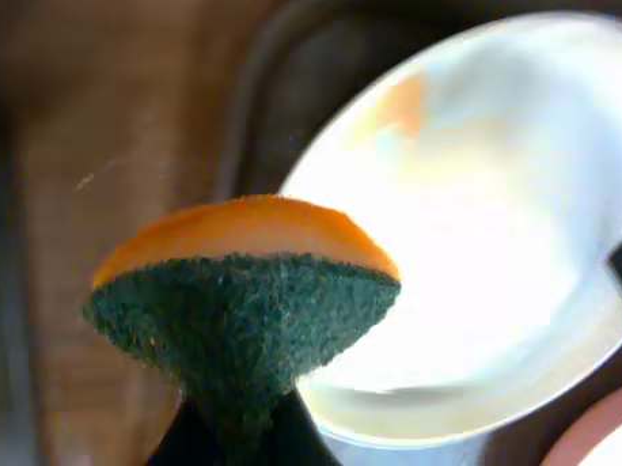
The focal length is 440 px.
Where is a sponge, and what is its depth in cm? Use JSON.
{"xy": [243, 290], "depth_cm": 6.8}
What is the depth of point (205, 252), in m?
0.069
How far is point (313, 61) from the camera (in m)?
0.156
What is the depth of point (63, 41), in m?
0.142
